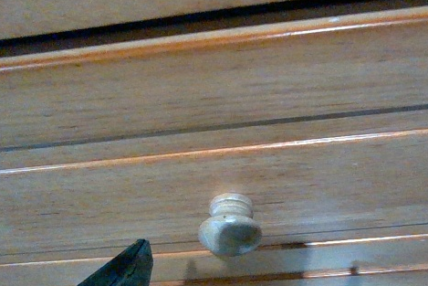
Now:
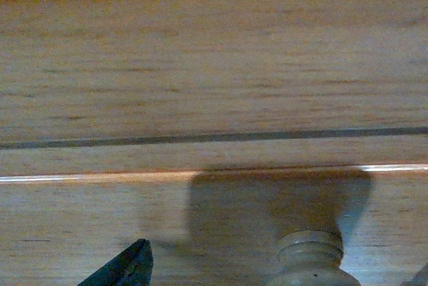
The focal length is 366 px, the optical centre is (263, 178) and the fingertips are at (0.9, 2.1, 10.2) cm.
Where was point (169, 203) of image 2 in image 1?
[134, 178]
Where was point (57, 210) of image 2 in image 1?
[63, 188]
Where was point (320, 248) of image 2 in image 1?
[233, 203]
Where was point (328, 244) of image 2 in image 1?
[239, 201]
